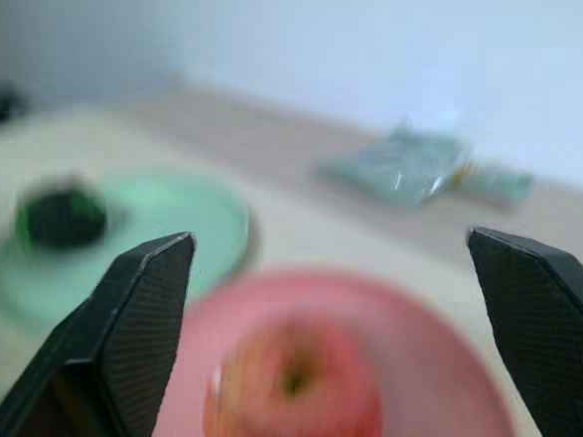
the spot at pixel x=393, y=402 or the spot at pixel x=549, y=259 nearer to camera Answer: The spot at pixel x=549, y=259
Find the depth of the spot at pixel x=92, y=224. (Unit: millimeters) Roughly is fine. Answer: 317 mm
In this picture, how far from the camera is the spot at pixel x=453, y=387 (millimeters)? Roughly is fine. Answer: 190 mm
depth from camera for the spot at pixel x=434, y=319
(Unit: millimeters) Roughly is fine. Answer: 217 mm
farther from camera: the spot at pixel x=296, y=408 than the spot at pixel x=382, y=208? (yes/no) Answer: No
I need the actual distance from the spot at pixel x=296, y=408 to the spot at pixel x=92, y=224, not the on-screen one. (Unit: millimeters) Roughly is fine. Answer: 228 mm
